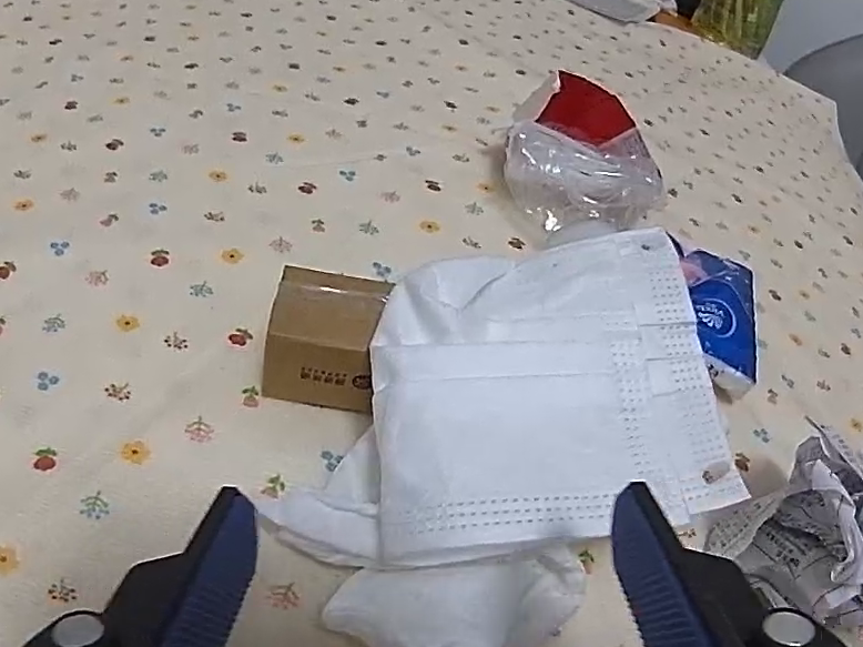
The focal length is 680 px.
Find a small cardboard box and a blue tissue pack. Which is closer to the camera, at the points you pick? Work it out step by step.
Small cardboard box: pixel (322, 316), depth: about 18.7 cm
Blue tissue pack: pixel (722, 296), depth: about 25.3 cm
Depths: 18.7 < 25.3
Closer: small cardboard box
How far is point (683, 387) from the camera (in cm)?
17.8
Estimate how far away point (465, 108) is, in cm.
35.9
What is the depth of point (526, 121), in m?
0.288
